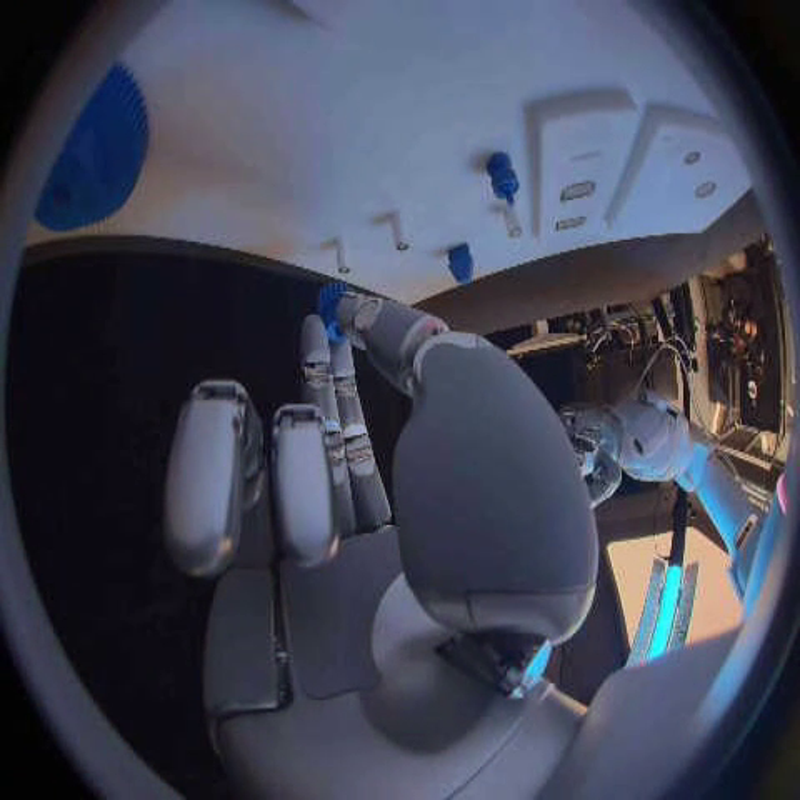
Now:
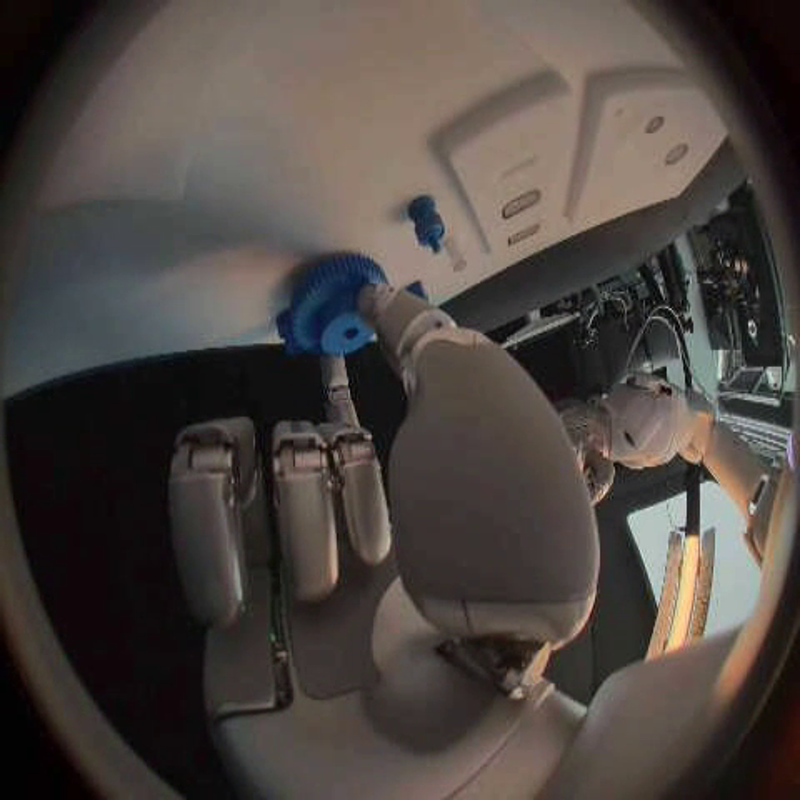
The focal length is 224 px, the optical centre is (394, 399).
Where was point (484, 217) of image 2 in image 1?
[546, 193]
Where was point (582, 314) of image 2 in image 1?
[589, 337]
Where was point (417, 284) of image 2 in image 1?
[464, 247]
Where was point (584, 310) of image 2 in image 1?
[591, 334]
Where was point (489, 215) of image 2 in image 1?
[550, 193]
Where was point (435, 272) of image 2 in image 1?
[485, 238]
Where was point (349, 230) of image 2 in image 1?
[433, 160]
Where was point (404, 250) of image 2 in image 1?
[468, 203]
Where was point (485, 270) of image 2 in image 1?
[524, 254]
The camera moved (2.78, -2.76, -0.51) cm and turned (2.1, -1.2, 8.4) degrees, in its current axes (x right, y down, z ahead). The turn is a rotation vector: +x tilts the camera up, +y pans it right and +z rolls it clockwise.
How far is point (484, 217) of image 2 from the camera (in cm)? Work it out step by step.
In image 1: (546, 193)
Lens distortion: too large to triangulate
Estimated depth ~ 9.9 cm
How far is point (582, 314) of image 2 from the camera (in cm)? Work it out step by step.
In image 1: (589, 337)
Lens distortion: too large to triangulate
Estimated depth ~ 104.0 cm
